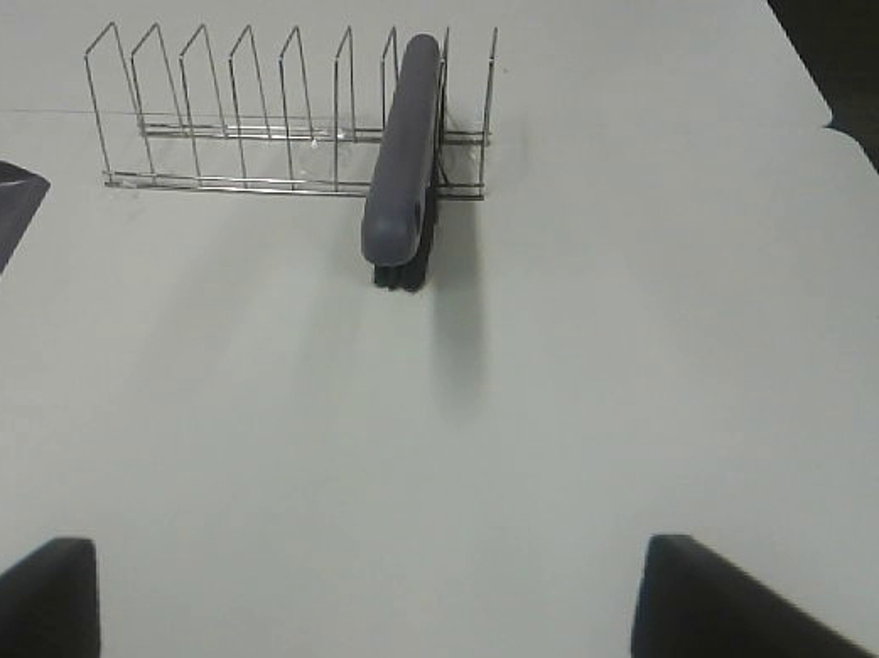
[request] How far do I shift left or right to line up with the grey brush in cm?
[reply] Around 2.9 cm right.
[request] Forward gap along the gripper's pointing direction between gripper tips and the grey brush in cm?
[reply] 38.1 cm.
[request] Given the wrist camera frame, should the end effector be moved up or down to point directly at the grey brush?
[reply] Go up to aim at the grey brush.
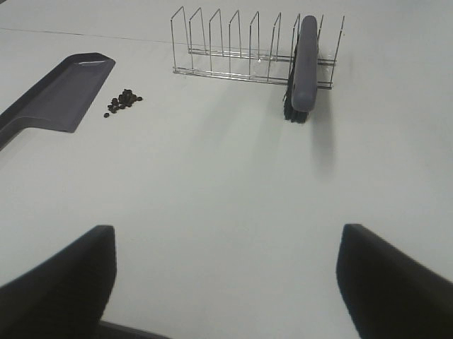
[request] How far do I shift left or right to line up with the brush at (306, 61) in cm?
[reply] Around 11.2 cm right.
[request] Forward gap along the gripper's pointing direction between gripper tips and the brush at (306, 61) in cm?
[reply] 37.9 cm.
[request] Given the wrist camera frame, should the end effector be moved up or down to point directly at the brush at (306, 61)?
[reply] Go up to aim at the brush at (306, 61).
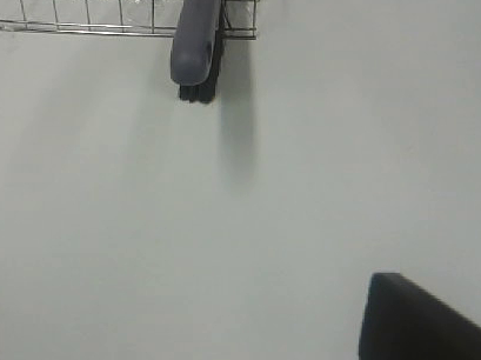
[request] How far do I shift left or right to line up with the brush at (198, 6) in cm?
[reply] Around 2.6 cm right.
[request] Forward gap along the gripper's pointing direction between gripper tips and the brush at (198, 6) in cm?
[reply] 36.7 cm.
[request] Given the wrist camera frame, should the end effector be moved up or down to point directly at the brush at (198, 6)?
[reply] Go up to aim at the brush at (198, 6).
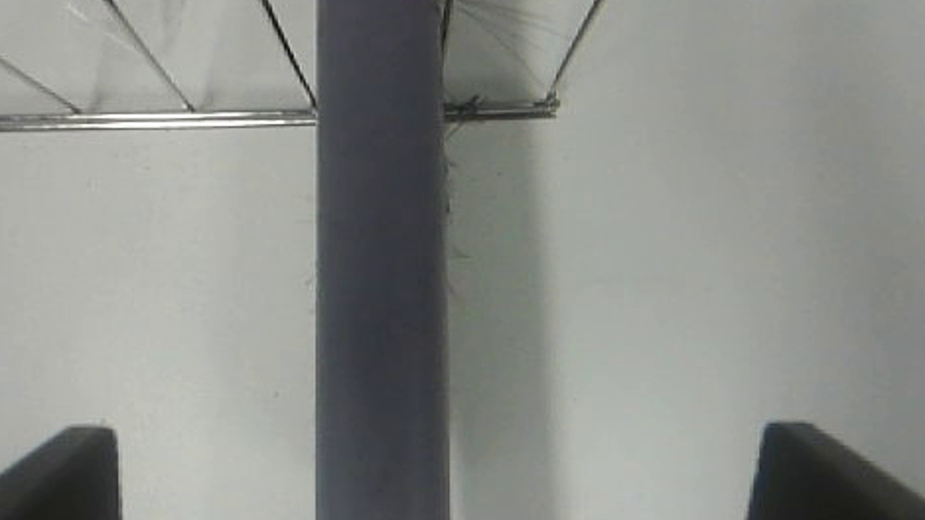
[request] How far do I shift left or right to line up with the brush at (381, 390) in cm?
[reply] Around 1.0 cm left.
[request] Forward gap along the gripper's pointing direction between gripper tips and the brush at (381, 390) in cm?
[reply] 8.0 cm.
